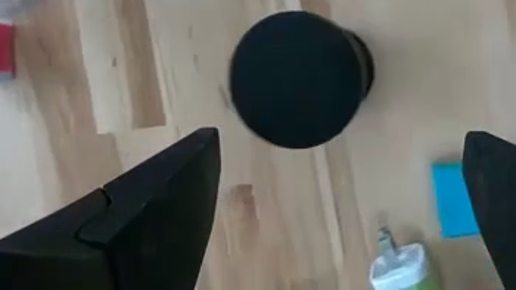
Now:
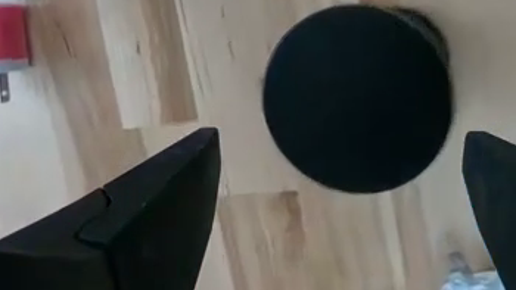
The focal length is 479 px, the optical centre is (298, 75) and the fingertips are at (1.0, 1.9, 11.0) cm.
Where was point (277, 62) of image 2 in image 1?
[239, 60]
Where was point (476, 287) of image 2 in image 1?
[401, 256]
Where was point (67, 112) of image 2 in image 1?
[45, 120]
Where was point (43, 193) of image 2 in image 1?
[19, 197]
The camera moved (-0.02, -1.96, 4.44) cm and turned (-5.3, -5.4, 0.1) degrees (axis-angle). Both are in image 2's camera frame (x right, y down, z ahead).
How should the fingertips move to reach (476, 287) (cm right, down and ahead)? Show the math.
Match in image 1: (401, 256)
Lens distortion: small
Corrected for the turn = (401, 256) rotated by (5.3, 5.4, -0.1) degrees = (446, 210)
Parallax in y = 210 - 287 = -77 px
Pixels from centre = 210 - 75 = 135 px
Depth = (focal length · move down - pixels from centre · move ahead) / parallax = (479 · (-1.96) - 135 · 4.44) / (-77) = (-938.84 - 599.4) / (-77) = -1538.24 / (-77) = 20.0 cm
Right of the camera ≈ 7.5 cm
Down from the camera ≈ 9.0 cm
From the fingertips = (right, down, depth) - fingertips = (7.5, 9.0, 20.0) - (1.0, 1.9, 11.0) = (6.5, 7.1, 9.0) cm
Between the fingers? no
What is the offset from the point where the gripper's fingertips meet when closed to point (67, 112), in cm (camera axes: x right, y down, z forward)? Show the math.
Match in image 1: (45, 120)
Lens distortion: small
Corrected for the turn = (45, 120) rotated by (5.3, 5.4, -0.1) degrees = (101, 75)
Parallax in y = 75 - 112 = -37 px
Pixels from centre = 75 - 75 = 0 px
Depth = (focal length · move down - pixels from centre · move ahead) / parallax = (479 · (-1.96) - 0 · 4.44) / (-37) = (-938.84 - 0) / (-37) = -938.84 / (-37) = 25.4 cm
Right of the camera = (x - centre x) · depth / focal length = (67 - 298) · 25.4 / 479 = -12.2 cm
Down from the camera = (y - centre y) · depth / focal length = (112 - 75) · 25.4 / 479 = 2.0 cm
From the fingertips = (right, down, depth) - fingertips = (-12.2, 2.0, 25.4) - (1.0, 1.9, 11.0) = (-13.2, 0.1, 14.4) cm
Between the fingers? no
